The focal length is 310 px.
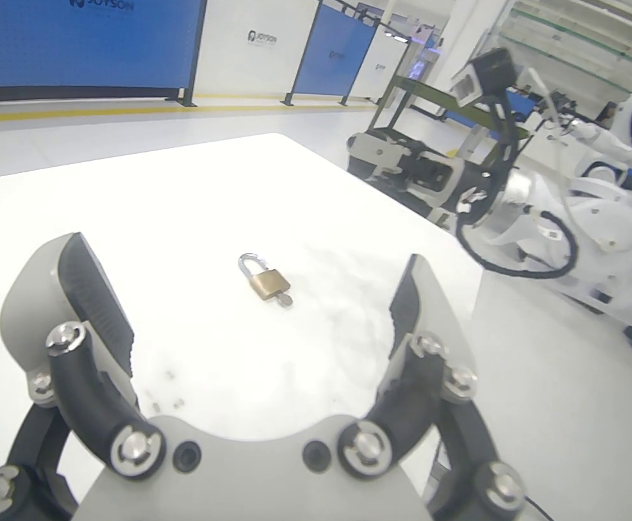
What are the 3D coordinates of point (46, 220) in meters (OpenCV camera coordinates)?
(-0.314, -0.046, 0.305)

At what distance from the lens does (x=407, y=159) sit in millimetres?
300

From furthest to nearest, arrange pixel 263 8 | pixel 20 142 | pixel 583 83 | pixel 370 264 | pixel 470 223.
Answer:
pixel 583 83 → pixel 263 8 → pixel 20 142 → pixel 370 264 → pixel 470 223

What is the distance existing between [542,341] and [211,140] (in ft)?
7.70

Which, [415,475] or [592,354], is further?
[592,354]

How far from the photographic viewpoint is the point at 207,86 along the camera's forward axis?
239.5 centimetres

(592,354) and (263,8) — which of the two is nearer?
(592,354)

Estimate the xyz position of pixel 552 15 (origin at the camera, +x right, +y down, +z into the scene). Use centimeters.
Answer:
(315.4, -321.4, 402.9)

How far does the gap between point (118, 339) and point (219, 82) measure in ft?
9.68

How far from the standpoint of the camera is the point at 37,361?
0.07 m

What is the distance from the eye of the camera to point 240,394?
0.905ft

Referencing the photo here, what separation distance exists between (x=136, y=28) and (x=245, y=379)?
7.611 feet

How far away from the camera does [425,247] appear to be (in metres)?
0.64

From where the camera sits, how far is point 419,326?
0.314ft

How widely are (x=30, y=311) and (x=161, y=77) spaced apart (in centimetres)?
256.1

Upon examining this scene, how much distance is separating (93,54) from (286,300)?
2.15 m

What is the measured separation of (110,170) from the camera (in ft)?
1.35

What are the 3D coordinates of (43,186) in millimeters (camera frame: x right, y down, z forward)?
(-354, -96, 336)

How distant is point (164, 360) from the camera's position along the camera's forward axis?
0.864 feet

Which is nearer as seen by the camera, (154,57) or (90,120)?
(90,120)

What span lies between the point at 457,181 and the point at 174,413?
0.32 meters

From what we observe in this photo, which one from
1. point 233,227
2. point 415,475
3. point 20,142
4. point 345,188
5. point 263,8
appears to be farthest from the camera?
point 263,8

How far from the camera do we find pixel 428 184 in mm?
310
